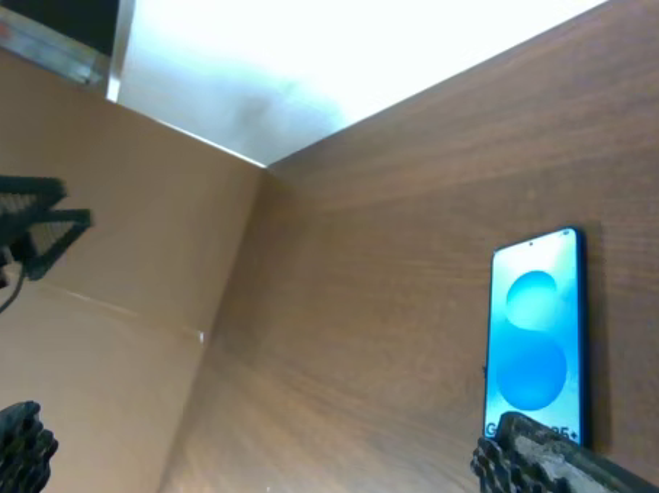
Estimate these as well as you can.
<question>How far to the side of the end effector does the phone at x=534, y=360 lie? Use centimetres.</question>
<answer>Right: 18.2 centimetres</answer>
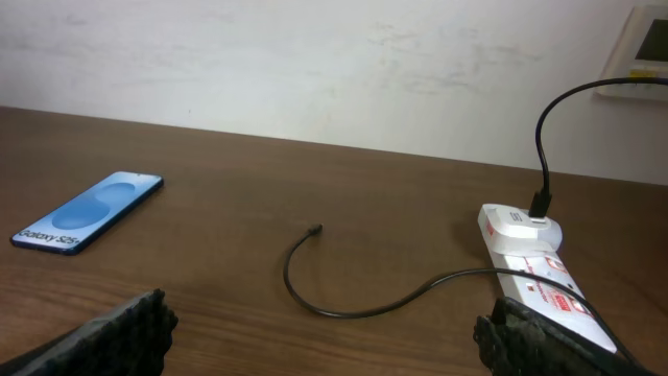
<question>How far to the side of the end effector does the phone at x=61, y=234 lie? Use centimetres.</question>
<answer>Left: 28.3 centimetres</answer>
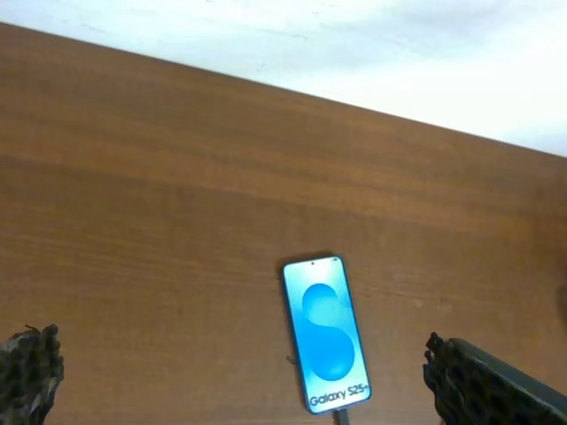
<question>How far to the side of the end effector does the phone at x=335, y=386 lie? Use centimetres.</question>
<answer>Right: 8.9 centimetres</answer>
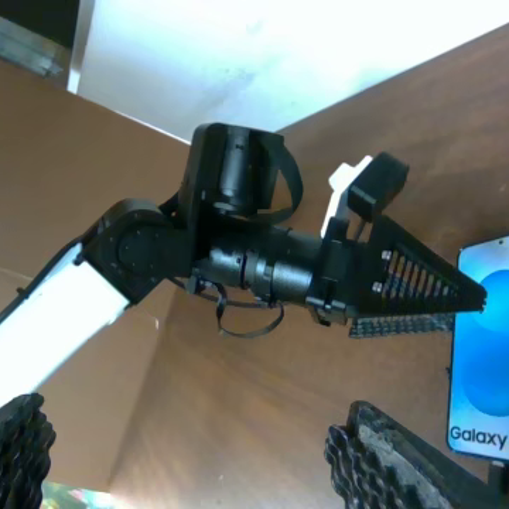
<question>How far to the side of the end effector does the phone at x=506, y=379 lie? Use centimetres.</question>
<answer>Right: 20.4 centimetres</answer>
